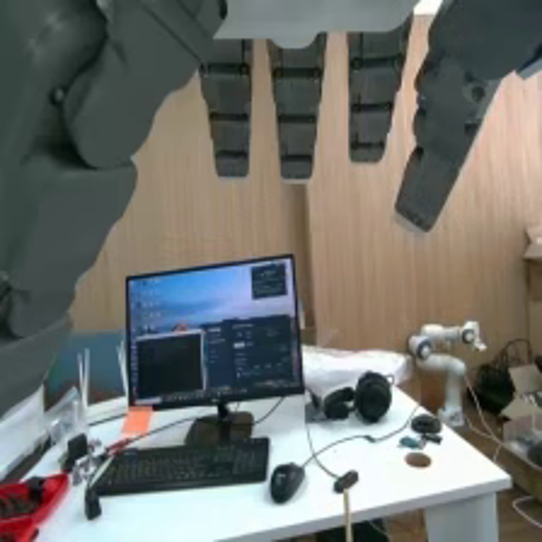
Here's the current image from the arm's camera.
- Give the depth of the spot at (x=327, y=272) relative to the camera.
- Approx. 99.8 inches.
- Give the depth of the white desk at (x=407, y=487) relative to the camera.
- Approx. 27.7 inches.
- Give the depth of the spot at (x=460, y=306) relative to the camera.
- Approx. 110.3 inches.
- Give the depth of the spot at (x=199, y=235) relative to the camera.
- Approx. 107.3 inches.
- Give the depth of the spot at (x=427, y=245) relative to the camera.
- Approx. 108.4 inches.
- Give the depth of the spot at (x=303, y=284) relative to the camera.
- Approx. 108.9 inches.
